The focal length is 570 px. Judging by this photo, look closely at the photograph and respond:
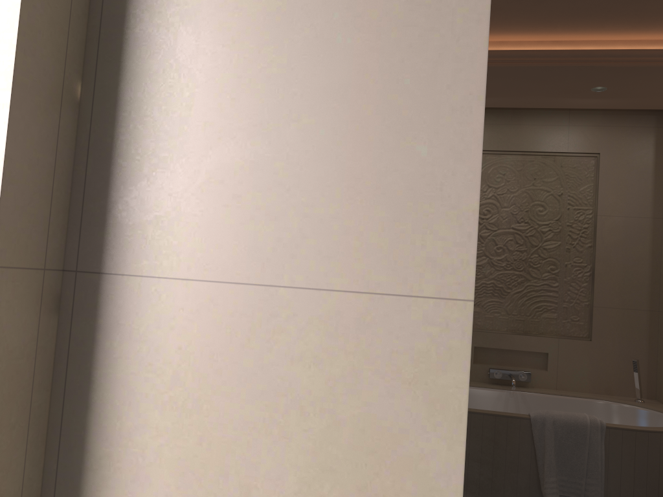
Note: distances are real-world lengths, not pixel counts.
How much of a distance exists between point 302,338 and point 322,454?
0.12m

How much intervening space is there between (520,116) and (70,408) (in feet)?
13.3

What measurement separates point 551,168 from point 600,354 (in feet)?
4.42

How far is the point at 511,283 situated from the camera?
13.6ft

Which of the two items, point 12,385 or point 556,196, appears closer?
point 12,385

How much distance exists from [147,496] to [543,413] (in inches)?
110

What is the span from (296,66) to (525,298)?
12.4 ft

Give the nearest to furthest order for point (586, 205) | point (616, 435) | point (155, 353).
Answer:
point (155, 353), point (616, 435), point (586, 205)

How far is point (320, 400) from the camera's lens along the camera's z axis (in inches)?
24.4

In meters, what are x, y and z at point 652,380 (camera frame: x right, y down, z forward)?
(2.18, 0.89, 3.90)

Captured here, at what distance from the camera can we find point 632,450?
2.94 m

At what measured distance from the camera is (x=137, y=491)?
2.13 feet

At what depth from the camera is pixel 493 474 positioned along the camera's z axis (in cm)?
305

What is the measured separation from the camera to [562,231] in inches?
161

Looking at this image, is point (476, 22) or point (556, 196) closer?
point (476, 22)

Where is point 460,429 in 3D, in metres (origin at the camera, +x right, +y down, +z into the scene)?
(0.13, 0.19, 0.59)

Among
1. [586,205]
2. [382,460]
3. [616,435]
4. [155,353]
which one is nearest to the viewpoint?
[382,460]

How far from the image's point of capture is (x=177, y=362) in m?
0.65

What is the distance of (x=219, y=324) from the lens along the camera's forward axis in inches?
25.4

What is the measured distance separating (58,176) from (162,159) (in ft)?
0.40

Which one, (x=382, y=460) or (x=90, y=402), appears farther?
(x=90, y=402)

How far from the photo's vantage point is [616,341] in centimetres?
396

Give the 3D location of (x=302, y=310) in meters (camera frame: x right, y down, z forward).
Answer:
(-0.03, 0.07, 0.63)
